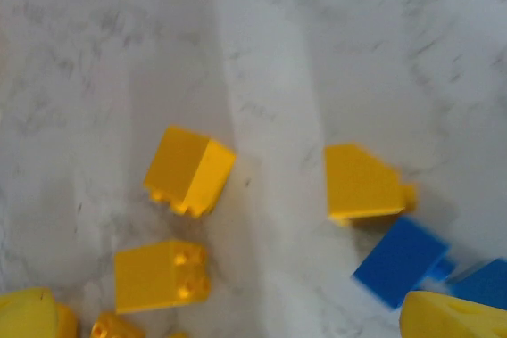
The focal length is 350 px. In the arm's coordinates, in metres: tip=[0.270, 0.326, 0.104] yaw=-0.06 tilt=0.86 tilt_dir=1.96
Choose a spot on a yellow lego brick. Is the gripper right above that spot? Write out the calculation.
Yellow lego brick: pixel (160, 275)
Spot straight below the gripper: (314, 300)
Gap right in the picture: about -0.069 m
Gap up in the picture: about 0.012 m
Picture right, in the arm's axes = (cos(yaw), sin(yaw)) = (cos(-0.06), sin(-0.06)) = (0.998, -0.060)
Picture up, in the arm's axes = (-sin(yaw), cos(yaw)) = (0.060, 0.998)
Move = gap right * picture right + gap up * picture up = -0.069 * (0.998, -0.060) + 0.012 * (0.060, 0.998) = (-0.068, 0.016) m
Goal = tip + move = (0.270, 0.326) + (-0.068, 0.016) = (0.202, 0.342) m
Length of the move = sqrt((-0.068)^2 + 0.016^2) = 0.070 m
Lined up (within 0.02 m)? 0.070 >= 0.02, so no
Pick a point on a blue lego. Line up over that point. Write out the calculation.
Blue lego: pixel (410, 254)
Spot straight below the gripper: (314, 300)
Gap right in the picture: about 0.045 m
Gap up in the picture: about 0.017 m
Picture right, in the arm's axes = (cos(yaw), sin(yaw)) = (cos(-0.06), sin(-0.06)) = (0.998, -0.060)
Picture up, in the arm's axes = (-sin(yaw), cos(yaw)) = (0.060, 0.998)
Move = gap right * picture right + gap up * picture up = 0.045 * (0.998, -0.060) + 0.017 * (0.060, 0.998) = (0.046, 0.014) m
Goal = tip + move = (0.270, 0.326) + (0.046, 0.014) = (0.316, 0.340) m
Length of the move = sqrt(0.046^2 + 0.014^2) = 0.048 m
Lined up before the move (within 0.02 m)? 0.048 >= 0.02, so no
